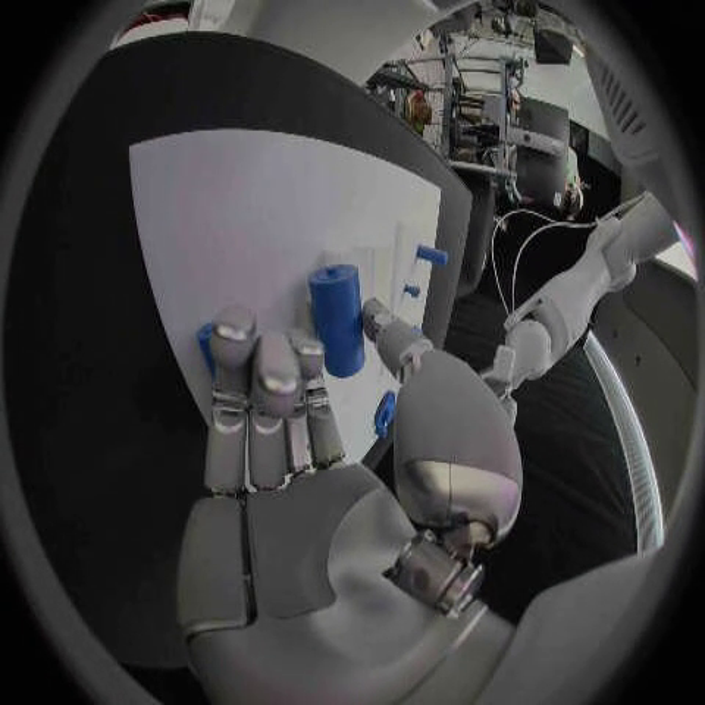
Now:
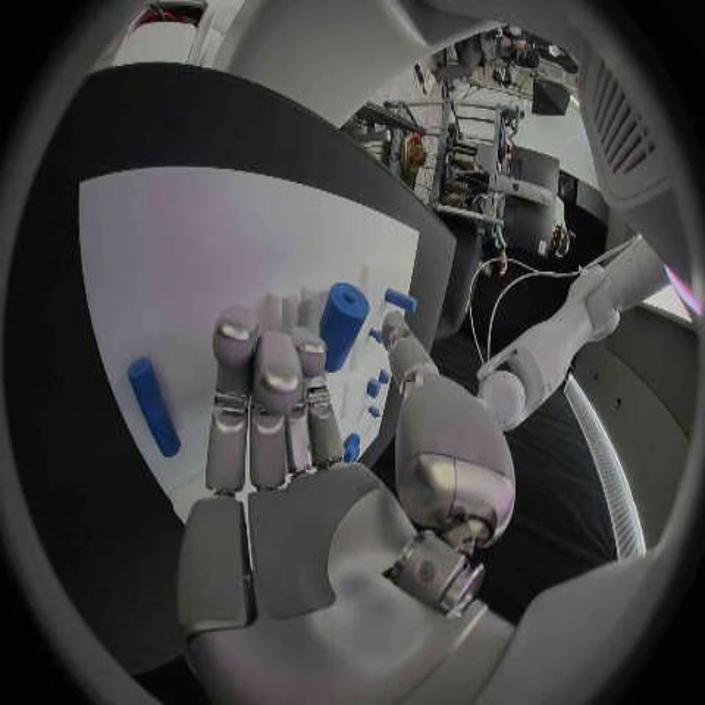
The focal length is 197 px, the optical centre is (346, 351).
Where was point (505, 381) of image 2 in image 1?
[532, 330]
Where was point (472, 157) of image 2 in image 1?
[479, 110]
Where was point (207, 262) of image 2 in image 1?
[265, 222]
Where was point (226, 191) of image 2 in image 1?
[278, 154]
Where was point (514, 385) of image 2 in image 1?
[541, 334]
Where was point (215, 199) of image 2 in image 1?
[268, 161]
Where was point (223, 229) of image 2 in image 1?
[278, 191]
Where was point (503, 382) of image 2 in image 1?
[529, 331]
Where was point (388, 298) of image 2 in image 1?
[420, 254]
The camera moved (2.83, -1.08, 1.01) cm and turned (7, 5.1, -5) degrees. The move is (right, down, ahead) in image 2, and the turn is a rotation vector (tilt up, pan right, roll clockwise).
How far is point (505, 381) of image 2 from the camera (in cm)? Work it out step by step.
In image 1: (532, 330)
Lens distortion: too large to triangulate
Depth: about 26.8 cm
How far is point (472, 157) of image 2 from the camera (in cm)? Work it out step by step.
In image 1: (479, 110)
Lens distortion: too large to triangulate
Depth: about 90.6 cm
